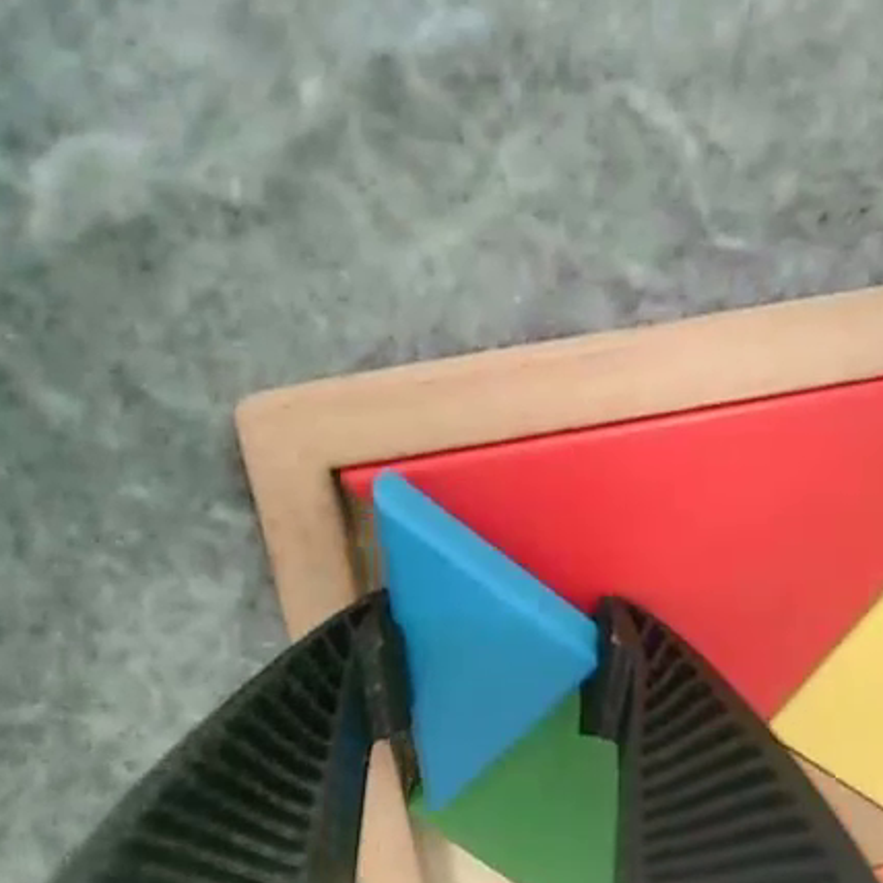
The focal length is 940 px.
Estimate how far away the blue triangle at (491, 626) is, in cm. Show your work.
Actual size ≈ 2.2 cm
Edge pixels: (405, 642), (579, 611)
Size in the image = sqrt((579 - 405)^2 + (642 - 611)^2) = 177 px
Distance from the camera = focal length * actual size / size in the image = 940 * 2.2 / 177 = 11.7 cm
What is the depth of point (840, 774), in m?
0.138
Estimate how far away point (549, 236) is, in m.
0.120
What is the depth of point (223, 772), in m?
0.092
